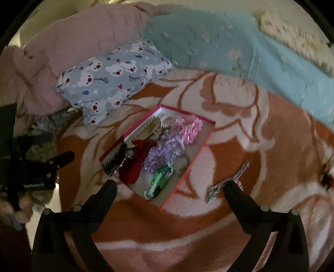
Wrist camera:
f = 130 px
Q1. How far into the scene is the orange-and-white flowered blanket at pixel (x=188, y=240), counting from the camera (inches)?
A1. approximately 7.8 inches

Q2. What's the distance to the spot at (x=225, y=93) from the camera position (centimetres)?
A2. approximately 46.7 centimetres

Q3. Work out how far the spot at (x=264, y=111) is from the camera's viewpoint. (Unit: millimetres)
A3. approximately 390 millimetres

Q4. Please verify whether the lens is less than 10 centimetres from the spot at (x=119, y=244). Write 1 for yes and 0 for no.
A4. 0

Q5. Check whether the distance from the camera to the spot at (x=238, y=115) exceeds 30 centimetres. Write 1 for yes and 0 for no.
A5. 1

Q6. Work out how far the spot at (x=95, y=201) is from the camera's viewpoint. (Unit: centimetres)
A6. approximately 7.3 centimetres

